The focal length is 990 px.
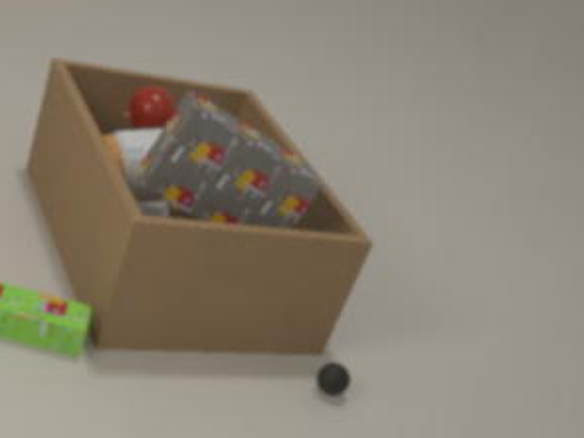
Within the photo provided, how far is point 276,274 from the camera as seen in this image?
113.7 centimetres

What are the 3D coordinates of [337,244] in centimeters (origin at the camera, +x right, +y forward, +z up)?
(5.2, 114.9, -3.0)

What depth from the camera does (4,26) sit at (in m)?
1.821

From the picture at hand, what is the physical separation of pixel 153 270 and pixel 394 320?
444 mm

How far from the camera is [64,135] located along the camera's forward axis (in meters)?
1.246

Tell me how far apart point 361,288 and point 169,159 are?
17.66 inches

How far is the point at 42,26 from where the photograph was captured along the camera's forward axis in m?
1.886

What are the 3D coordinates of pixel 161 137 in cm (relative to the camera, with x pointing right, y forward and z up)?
(-14.7, 112.4, 9.1)

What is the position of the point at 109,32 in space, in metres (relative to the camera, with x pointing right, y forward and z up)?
(-0.361, 1.984, 0.368)

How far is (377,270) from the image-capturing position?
1498mm

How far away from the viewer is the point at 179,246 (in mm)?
1059

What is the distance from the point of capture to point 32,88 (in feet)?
5.355

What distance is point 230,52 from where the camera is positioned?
6.996ft

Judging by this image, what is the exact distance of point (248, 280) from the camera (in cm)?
112.5

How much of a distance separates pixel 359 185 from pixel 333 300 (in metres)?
0.583

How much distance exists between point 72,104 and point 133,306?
0.973 feet

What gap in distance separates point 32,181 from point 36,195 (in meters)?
0.031
